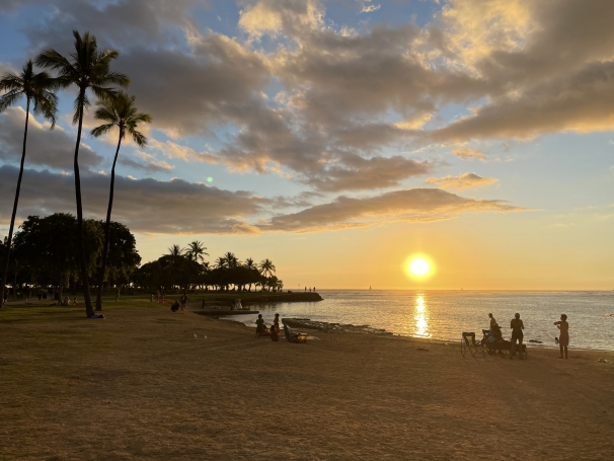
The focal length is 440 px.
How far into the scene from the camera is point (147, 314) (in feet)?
124

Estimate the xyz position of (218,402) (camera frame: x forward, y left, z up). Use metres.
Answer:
(9.90, 1.96, -3.82)

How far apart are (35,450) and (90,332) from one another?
16.2 meters

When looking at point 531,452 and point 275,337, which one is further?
point 275,337

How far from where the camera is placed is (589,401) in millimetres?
11241

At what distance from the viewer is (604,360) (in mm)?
19237

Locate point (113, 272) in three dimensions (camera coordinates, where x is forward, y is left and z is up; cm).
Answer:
(6062, 2619, -565)

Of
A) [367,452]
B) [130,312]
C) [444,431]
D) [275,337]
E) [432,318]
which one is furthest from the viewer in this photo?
[432,318]

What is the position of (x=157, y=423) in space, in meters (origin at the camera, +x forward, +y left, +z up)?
(8.28, 2.76, -3.56)

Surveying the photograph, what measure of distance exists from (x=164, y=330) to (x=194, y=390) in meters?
15.1

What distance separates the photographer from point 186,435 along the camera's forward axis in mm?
7659

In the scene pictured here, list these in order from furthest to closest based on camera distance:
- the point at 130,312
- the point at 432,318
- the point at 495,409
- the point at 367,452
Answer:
1. the point at 432,318
2. the point at 130,312
3. the point at 495,409
4. the point at 367,452

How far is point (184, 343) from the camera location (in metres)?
19.8

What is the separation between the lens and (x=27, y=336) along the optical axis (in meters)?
19.2

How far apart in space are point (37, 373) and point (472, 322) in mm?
57094

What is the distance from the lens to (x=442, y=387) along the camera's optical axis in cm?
1245

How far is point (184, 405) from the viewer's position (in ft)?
31.3

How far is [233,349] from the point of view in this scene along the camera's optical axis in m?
19.0

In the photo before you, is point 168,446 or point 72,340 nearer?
point 168,446

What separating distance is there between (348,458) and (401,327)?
44084 mm

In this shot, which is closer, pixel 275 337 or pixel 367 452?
pixel 367 452

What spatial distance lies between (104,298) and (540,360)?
6733 cm

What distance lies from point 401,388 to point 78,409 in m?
7.86
